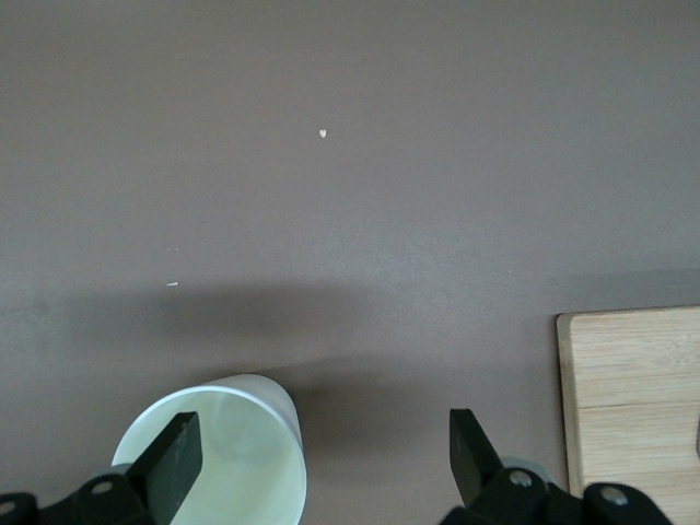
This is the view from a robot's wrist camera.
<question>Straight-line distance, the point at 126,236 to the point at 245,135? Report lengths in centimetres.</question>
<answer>9.3 cm.</answer>
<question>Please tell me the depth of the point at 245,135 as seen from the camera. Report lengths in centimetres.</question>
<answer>25.7 cm.</answer>
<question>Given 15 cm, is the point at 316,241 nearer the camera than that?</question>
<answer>No.</answer>
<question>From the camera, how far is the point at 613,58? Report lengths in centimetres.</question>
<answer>27.1 cm.</answer>
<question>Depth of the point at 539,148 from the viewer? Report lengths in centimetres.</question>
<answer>26.4 cm.</answer>
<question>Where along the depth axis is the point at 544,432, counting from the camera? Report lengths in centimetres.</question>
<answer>25.1 cm.</answer>
